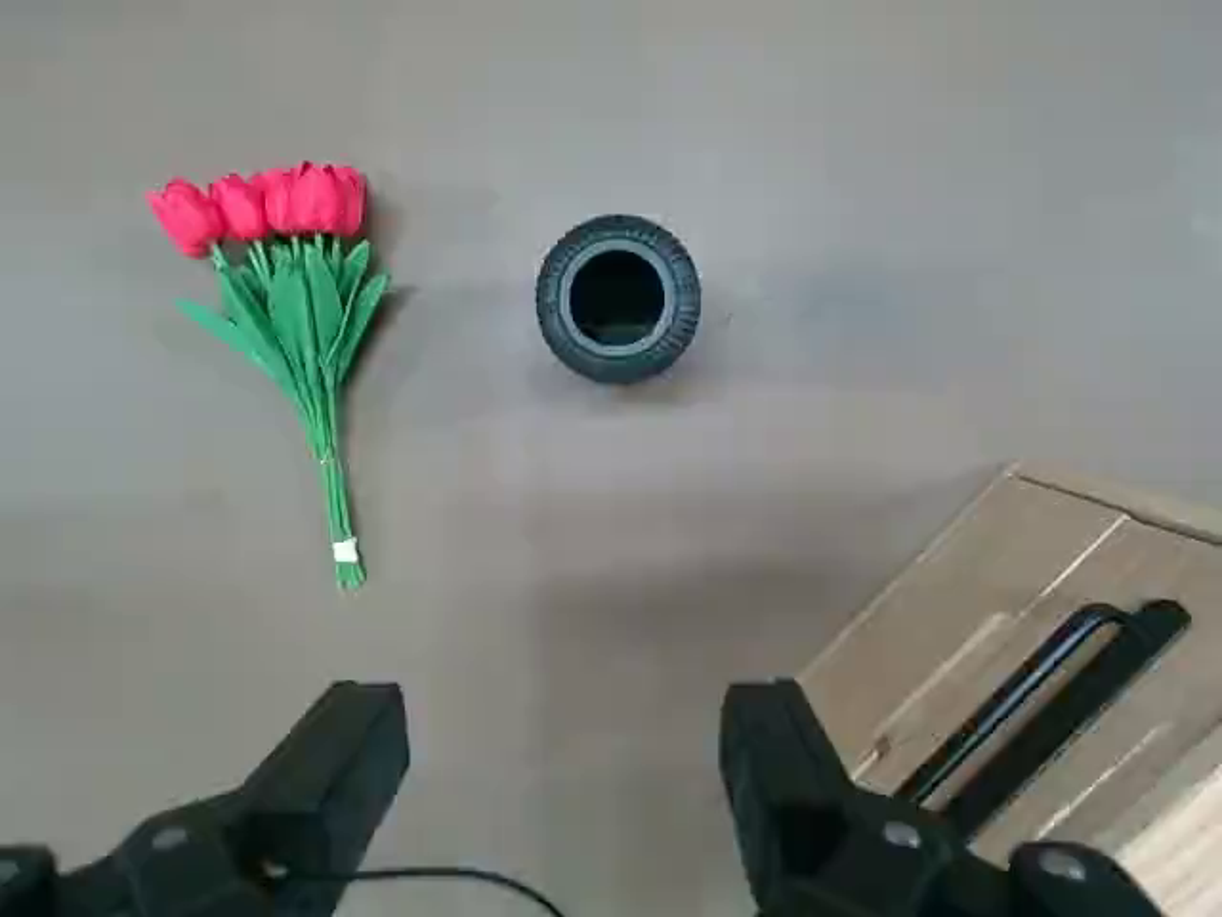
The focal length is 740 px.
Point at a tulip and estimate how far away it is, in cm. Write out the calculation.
Pixel: (193, 220)
Edges: (166, 230), (211, 200)
Size in the image = sqrt((211 - 166)^2 + (230 - 200)^2) = 54 px
Physical size ≈ 3.9 cm
Depth = focal length * physical size / size in the image = 740 * 3.9 / 54 = 53.4 cm
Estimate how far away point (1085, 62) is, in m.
0.563
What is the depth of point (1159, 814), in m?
0.299
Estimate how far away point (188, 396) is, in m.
0.619
